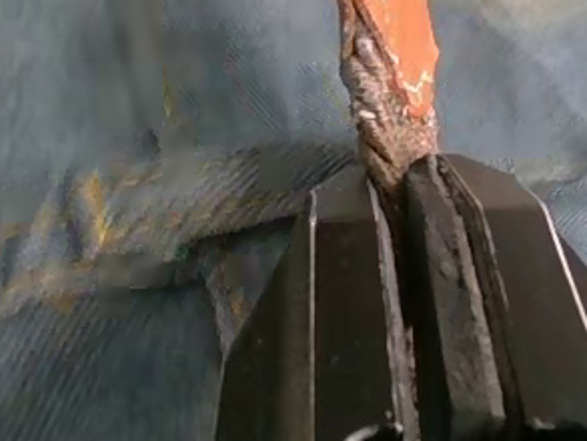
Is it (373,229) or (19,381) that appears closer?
(373,229)

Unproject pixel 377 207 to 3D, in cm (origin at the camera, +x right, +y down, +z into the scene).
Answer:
(0.9, -0.1, 8.0)

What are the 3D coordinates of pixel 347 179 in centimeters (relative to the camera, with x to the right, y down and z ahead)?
(0.6, -0.5, 8.9)

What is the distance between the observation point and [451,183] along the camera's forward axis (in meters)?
0.083

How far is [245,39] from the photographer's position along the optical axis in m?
0.178

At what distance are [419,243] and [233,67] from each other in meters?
0.107

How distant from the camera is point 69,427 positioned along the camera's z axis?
0.388 ft

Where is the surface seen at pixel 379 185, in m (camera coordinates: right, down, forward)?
(0.010, -0.004, 0.090)

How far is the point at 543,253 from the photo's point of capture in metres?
0.071

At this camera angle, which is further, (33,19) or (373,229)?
(33,19)

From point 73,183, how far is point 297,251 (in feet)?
0.249

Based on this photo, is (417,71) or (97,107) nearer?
(417,71)

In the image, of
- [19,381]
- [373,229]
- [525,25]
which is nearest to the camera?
[373,229]

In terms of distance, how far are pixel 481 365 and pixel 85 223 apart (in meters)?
0.088

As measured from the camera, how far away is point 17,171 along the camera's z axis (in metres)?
0.139

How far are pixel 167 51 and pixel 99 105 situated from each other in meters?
0.024

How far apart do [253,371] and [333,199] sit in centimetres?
2.4

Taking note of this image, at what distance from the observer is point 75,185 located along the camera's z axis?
0.458ft

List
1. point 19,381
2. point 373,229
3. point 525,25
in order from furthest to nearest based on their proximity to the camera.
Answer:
point 525,25, point 19,381, point 373,229

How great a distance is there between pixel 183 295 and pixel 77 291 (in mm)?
17

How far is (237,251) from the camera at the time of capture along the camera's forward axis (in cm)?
13.4

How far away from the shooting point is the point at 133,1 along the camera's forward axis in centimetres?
17.6

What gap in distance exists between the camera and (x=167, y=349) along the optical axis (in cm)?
12.6
